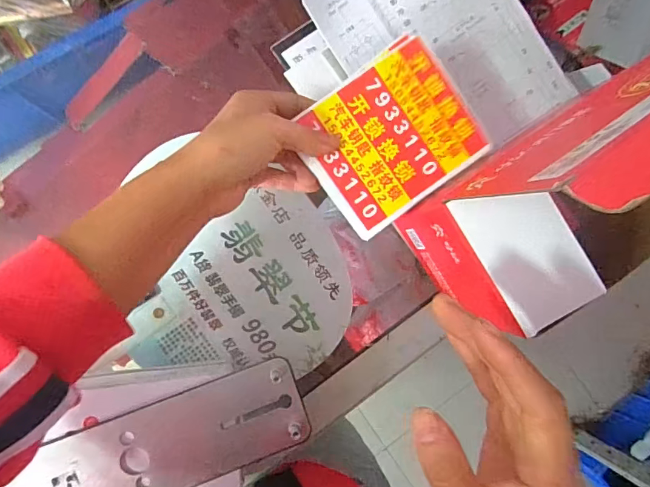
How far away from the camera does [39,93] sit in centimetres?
51.4

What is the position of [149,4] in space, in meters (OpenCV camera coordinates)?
(-0.195, -0.266, 0.497)

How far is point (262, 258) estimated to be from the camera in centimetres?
36.6

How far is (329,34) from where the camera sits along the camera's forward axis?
1.198 ft

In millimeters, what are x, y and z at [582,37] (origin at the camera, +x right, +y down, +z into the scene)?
(247, -197, 430)

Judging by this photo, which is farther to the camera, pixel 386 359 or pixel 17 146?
pixel 17 146

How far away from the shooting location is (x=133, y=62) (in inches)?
19.10

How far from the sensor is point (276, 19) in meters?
0.457

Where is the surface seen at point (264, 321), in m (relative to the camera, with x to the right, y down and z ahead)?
(-0.050, 0.065, 0.365)

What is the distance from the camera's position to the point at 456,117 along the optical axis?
0.326m

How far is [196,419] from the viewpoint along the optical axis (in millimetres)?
306

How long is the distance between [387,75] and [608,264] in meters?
0.219

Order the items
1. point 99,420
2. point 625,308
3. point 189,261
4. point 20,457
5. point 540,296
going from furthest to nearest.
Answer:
point 625,308, point 189,261, point 99,420, point 540,296, point 20,457

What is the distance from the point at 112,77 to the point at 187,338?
0.314 meters

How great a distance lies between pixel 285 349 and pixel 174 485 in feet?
0.402

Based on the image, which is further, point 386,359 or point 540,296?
point 386,359

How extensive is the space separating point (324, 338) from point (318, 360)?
19 millimetres

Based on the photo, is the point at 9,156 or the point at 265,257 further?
the point at 9,156

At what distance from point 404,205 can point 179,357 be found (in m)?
0.213

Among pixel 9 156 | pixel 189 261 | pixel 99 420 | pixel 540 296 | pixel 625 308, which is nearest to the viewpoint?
pixel 540 296

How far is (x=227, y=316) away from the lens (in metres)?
0.361

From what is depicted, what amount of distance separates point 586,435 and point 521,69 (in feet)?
4.031

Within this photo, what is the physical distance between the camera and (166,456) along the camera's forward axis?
0.989 feet
